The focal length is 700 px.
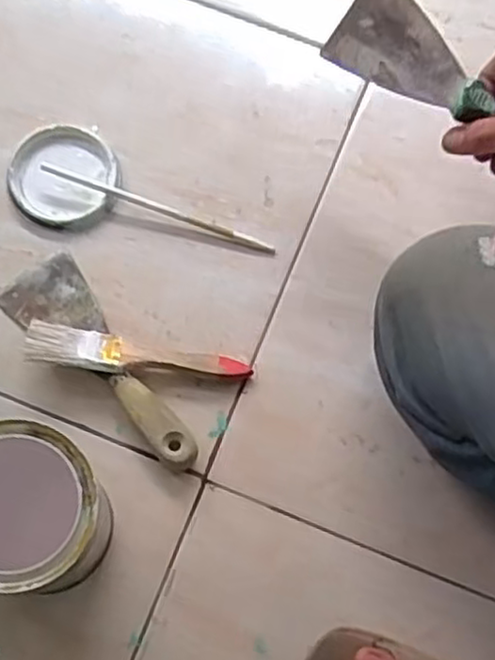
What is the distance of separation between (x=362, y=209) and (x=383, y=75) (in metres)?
0.126

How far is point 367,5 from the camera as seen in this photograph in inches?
20.82

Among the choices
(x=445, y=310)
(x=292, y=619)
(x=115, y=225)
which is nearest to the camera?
(x=445, y=310)

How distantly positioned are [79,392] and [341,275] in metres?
0.232

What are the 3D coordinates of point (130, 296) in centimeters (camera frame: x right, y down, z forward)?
(-9.5, -2.7, 57.0)

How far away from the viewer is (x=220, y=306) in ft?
1.896

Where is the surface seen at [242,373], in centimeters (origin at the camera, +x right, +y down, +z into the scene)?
(-0.4, 3.5, 55.2)

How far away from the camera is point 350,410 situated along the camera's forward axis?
560 millimetres

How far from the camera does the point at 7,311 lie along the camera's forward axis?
0.560 meters

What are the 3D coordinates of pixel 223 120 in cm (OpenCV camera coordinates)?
(-2.2, -17.6, 63.1)

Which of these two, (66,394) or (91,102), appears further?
(91,102)

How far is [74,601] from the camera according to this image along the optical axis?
0.482 m

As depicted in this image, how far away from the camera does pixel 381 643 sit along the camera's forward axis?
0.485 metres

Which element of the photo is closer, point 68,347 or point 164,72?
point 68,347

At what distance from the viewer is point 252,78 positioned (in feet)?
2.136

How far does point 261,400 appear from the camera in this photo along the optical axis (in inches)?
21.75

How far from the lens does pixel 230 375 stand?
549mm

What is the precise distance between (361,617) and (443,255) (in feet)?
0.858

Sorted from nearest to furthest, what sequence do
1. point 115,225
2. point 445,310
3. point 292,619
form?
1. point 445,310
2. point 292,619
3. point 115,225

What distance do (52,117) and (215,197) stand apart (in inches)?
6.31

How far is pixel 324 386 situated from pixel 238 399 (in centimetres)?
7.0

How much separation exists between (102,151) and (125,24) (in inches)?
5.31

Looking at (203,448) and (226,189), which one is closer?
(203,448)
